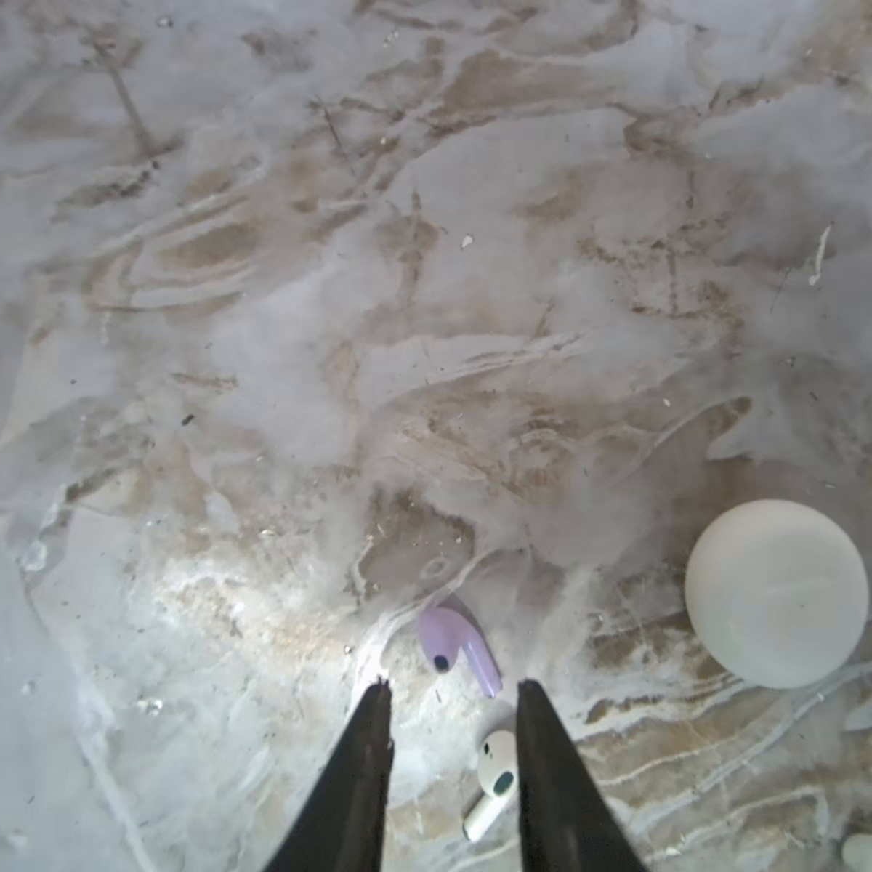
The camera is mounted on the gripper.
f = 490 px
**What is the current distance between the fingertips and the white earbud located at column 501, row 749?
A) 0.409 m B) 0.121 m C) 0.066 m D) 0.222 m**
C

